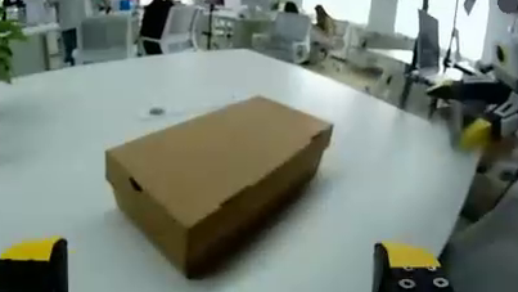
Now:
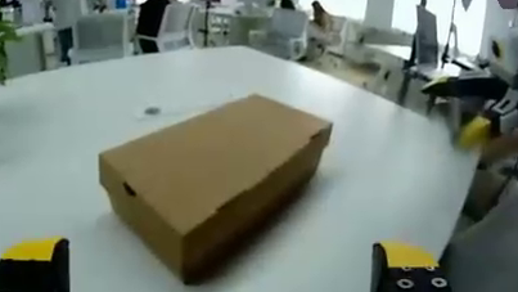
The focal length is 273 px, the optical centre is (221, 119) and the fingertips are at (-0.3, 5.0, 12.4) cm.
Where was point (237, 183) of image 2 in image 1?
[240, 179]
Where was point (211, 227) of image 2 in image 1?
[214, 221]
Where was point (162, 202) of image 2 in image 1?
[167, 197]
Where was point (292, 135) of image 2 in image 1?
[294, 136]
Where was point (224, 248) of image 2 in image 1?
[227, 243]
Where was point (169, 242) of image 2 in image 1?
[172, 236]
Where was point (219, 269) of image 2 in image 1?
[221, 264]
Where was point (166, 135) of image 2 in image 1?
[169, 134]
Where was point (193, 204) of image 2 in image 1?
[197, 200]
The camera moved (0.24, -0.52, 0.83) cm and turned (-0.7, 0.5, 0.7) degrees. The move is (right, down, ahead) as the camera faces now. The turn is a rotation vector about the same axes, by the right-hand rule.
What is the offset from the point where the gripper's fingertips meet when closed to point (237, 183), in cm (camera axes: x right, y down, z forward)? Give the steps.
In image 1: (240, 179)
Lens distortion: small
With the camera's turn undone = (240, 179) rotated by (0.7, -0.5, -0.7) degrees = (238, 175)
Shift in y = 175 − 183 = -8 px, too small to triangulate
Depth ≈ 26.6 cm
Right of the camera = (x − centre x) × depth / focal length = (237 − 221) × 26.6 / 273 = 1.6 cm
Down from the camera = (y − centre y) × depth / focal length = (183 − 119) × 26.6 / 273 = 6.2 cm
From the fingertips = (right, down, depth) − fingertips = (1.6, 6.2, 26.6) − (-0.3, 5.0, 12.4) = (1.9, 1.2, 14.2) cm
Would closing now pinch that exact spot? no
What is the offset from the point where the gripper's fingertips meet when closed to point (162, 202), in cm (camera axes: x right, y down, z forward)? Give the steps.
In image 1: (167, 197)
Lens distortion: small
With the camera's turn undone = (167, 197) rotated by (0.7, -0.5, -0.7) degrees = (166, 194)
Shift in y = 194 − 202 = -8 px, too small to triangulate
Depth ≈ 23.3 cm
Right of the camera ≈ -5.3 cm
Down from the camera ≈ 7.4 cm
From the fingertips = (right, down, depth) − fingertips = (-5.3, 7.4, 23.3) − (-0.3, 5.0, 12.4) = (-5.0, 2.4, 10.9) cm
Would closing now pinch that exact spot? no
